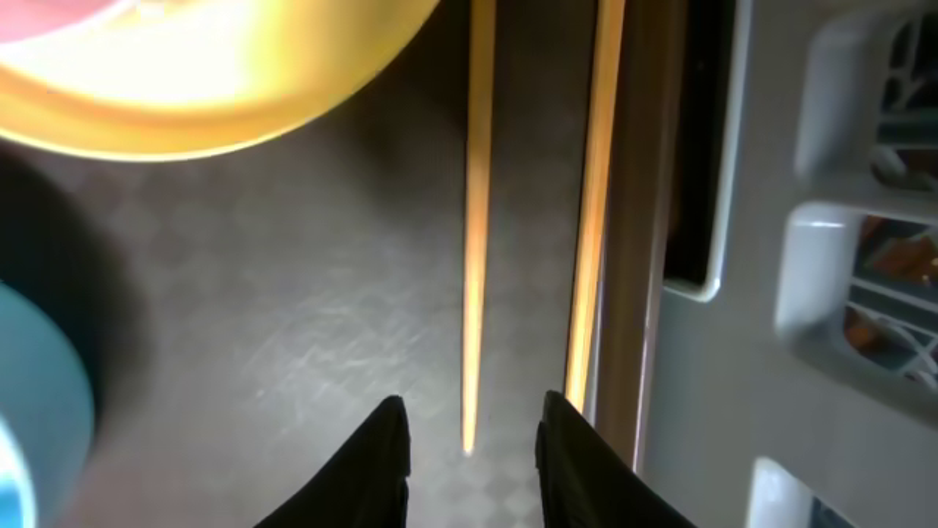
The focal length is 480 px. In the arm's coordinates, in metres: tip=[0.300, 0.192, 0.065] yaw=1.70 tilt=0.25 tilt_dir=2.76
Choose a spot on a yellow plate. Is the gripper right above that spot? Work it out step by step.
Yellow plate: pixel (178, 82)
Going straight down, the gripper lands at: (439, 317)
Offset right in the image ≈ -0.075 m
Offset up in the image ≈ 0.075 m
Image right, in the arm's axes = (cos(yaw), sin(yaw)) = (cos(1.70), sin(1.70)) = (-0.129, 0.992)
Image up, in the arm's axes = (-sin(yaw), cos(yaw)) = (-0.992, -0.129)
Move = offset right × image right + offset up × image up = -0.075 × (-0.129, 0.992) + 0.075 × (-0.992, -0.129) = (-0.065, -0.084) m
Goal = tip + move = (0.300, 0.192) + (-0.065, -0.084) = (0.235, 0.108) m
Distance to move = √((-0.065)² + (-0.084)²) = 0.106 m
Lined up (within 0.02 m)? 0.106 ≥ 0.02, so no
